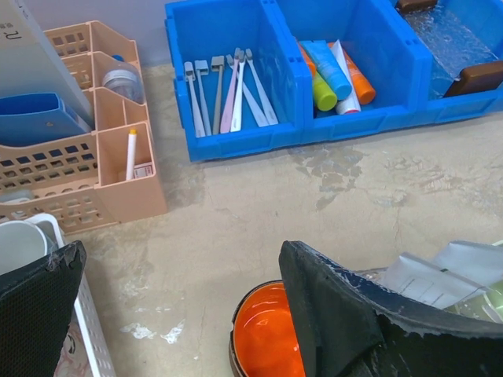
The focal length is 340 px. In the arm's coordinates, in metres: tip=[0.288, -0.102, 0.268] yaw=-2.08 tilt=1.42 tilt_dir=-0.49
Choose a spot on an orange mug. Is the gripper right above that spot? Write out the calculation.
Orange mug: at (266, 334)
Spot straight below the gripper: (216, 347)
Offset right in the picture ≈ 0.051 m
Offset up in the picture ≈ 0.005 m
Picture right, in the arm's axes = (cos(yaw), sin(yaw)) = (cos(-2.08), sin(-2.08)) = (-0.487, -0.873)
Picture up, in the arm's axes = (-sin(yaw), cos(yaw)) = (0.873, -0.487)
Move = offset right × picture right + offset up × picture up = 0.051 × (-0.487, -0.873) + 0.005 × (0.873, -0.487) = (-0.020, -0.047) m
Goal = tip + move = (0.288, -0.102) + (-0.020, -0.047) = (0.268, -0.149) m
Distance to move = √((-0.020)² + (-0.047)²) = 0.051 m
Lined up (within 0.02 m)? 0.051 ≥ 0.02, so no
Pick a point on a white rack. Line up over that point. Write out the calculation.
White rack: at (85, 322)
Spot straight below the gripper: (216, 347)
Offset right in the picture ≈ -0.115 m
Offset up in the picture ≈ 0.009 m
Picture right, in the arm's axes = (cos(yaw), sin(yaw)) = (cos(-2.08), sin(-2.08)) = (-0.487, -0.873)
Picture up, in the arm's axes = (-sin(yaw), cos(yaw)) = (0.873, -0.487)
Move = offset right × picture right + offset up × picture up = -0.115 × (-0.487, -0.873) + 0.009 × (0.873, -0.487) = (0.064, 0.096) m
Goal = tip + move = (0.288, -0.102) + (0.064, 0.096) = (0.352, -0.006) m
Distance to move = √(0.064² + 0.096²) = 0.115 m
Lined up already (within 0.02 m)? 0.115 ≥ 0.02, so no
